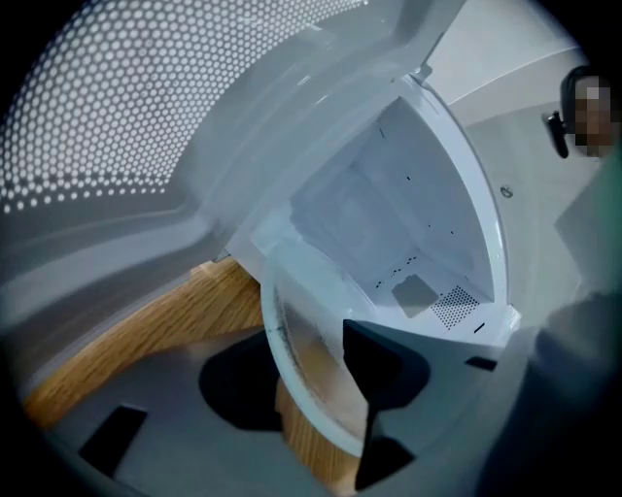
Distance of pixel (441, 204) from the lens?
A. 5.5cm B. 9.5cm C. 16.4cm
C
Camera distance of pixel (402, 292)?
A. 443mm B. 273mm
B
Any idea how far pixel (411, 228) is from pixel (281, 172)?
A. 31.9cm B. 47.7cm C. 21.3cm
A
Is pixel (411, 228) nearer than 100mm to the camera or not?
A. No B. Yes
A
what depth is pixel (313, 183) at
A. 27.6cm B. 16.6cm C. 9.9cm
A
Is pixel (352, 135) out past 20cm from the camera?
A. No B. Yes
A
